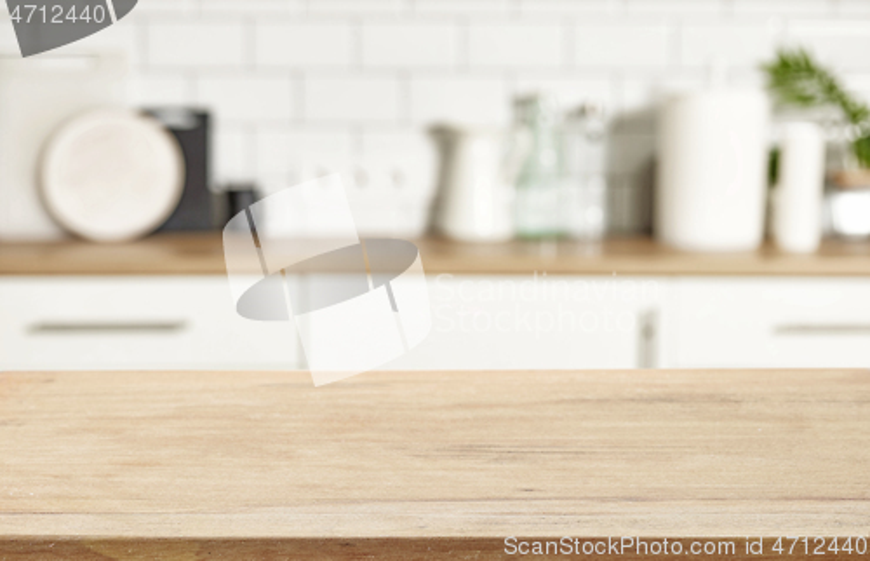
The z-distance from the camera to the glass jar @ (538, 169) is 1.99 m.
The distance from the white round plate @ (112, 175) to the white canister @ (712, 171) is 0.92 m.
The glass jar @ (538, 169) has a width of 0.07 m.
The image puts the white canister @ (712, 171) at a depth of 1.86 m.
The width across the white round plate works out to 0.22 m.
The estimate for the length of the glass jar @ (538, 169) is 0.22 m.
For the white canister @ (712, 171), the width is 0.16 m.
